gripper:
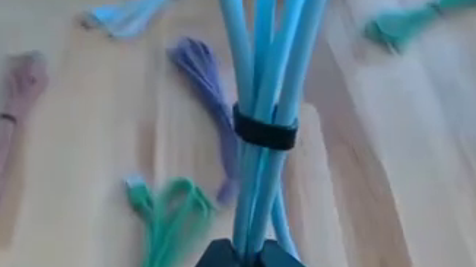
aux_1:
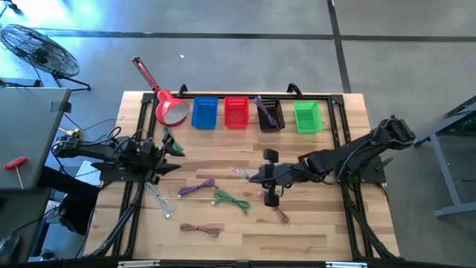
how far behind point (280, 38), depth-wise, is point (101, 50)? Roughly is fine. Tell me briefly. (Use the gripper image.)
By about 13 inches.
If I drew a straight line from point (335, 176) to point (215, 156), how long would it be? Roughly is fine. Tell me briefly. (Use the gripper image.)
roughly 4 inches
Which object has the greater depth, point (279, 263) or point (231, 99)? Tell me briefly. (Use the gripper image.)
It would be point (231, 99).
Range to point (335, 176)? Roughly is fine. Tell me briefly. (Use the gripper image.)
Somewhere near 14 inches.
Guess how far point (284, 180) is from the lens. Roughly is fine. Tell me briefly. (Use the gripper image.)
Point (284, 180) sits about 14 inches away.
